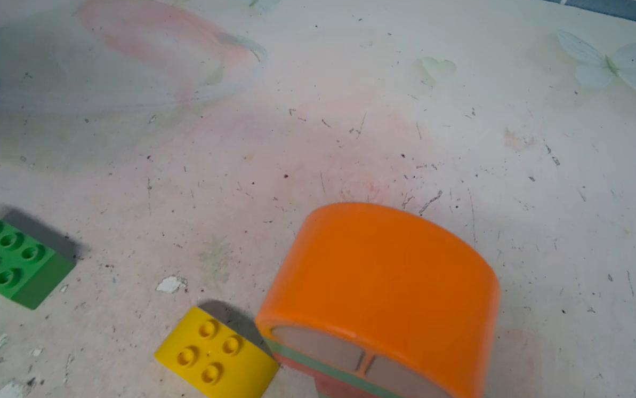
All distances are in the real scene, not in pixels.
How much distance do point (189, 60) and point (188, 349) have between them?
0.832ft

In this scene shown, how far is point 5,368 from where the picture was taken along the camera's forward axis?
22.0cm

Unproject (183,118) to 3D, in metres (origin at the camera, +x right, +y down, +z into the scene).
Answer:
(-0.107, -0.059, 0.321)

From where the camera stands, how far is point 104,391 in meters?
0.211

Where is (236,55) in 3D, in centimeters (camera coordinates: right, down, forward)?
(-7.2, -12.2, 36.4)

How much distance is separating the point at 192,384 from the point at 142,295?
0.064 metres

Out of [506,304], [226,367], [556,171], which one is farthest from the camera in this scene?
[556,171]

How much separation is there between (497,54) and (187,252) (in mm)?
345

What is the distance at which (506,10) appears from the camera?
0.409m

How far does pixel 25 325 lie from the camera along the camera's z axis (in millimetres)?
233

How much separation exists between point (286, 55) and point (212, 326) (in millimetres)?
252

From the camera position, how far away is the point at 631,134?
0.312 metres

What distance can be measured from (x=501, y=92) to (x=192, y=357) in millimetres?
335

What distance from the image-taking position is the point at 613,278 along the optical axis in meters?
0.236

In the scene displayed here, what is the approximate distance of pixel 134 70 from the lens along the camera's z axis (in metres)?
0.351

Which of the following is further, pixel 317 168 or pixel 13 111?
pixel 13 111

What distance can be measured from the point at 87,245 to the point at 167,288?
6.4 cm

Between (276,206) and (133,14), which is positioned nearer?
(276,206)

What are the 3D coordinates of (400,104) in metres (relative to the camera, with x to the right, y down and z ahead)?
(0.077, -0.079, 0.330)

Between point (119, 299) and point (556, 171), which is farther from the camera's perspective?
point (556, 171)

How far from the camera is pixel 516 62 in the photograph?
36.4 cm

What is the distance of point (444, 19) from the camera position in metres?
0.401

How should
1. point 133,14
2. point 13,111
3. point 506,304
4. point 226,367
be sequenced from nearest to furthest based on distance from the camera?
point 226,367, point 506,304, point 13,111, point 133,14
